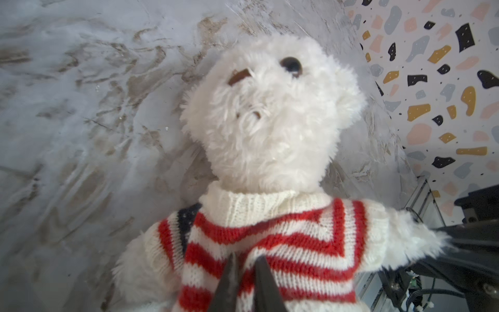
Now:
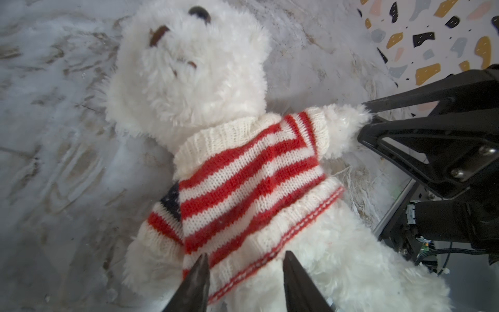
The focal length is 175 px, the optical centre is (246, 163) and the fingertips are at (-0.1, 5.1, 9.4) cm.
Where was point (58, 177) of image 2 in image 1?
[58, 202]
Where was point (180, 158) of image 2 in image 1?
[205, 202]
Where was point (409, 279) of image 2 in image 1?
out of view
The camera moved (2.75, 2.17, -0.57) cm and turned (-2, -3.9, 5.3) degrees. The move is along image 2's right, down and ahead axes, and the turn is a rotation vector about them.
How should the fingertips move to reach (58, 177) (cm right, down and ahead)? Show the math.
Match in image 1: (58, 202)
Lens distortion: small
Without the rotation = (58, 202) rotated by (2, 3.9, -5.3) degrees = (87, 209)
Shift in y = 209 - 177 = 32 px
Pixels from centre = 209 - 163 = 46 px
Depth = (focal length * move down - pixels from centre * move ahead) / shift = (175 * 2.17 - 46 * (-0.57)) / 32 = (379.75 - (-26.22)) / 32 = 405.97 / 32 = 12.7 cm
Right of the camera = (x - centre x) * depth / focal length = (58 - 246) * 12.7 / 175 = -13.6 cm
Down from the camera = (y - centre y) * depth / focal length = (177 - 163) * 12.7 / 175 = 1.0 cm
From the fingertips = (right, down, depth) - fingertips = (-13.6, 1.0, 12.7) - (-0.1, 5.1, 9.4) = (-13.5, -4.1, 3.3) cm
Would closing now pinch that exact spot? no
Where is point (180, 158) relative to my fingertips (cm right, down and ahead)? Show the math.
Match in image 1: (205, 202)
Lens distortion: small
Without the rotation = (205, 202) rotated by (2, 3.9, -5.3) degrees = (221, 198)
Shift in x = 221 - 180 = 41 px
Pixels from centre = 221 - 246 = -25 px
Depth = (focal length * move right - pixels from centre * move ahead) / shift = (175 * 2.75 - (-25) * (-0.57)) / 41 = (481.25 - 14.25) / 41 = 467 / 41 = 11.4 cm
Right of the camera = (x - centre x) * depth / focal length = (180 - 246) * 11.4 / 175 = -4.3 cm
Down from the camera = (y - centre y) * depth / focal length = (158 - 163) * 11.4 / 175 = -0.3 cm
From the fingertips = (right, down, depth) - fingertips = (-4.3, -0.3, 11.4) - (-0.1, 5.1, 9.4) = (-4.2, -5.4, 2.0) cm
Would closing now pinch that exact spot? no
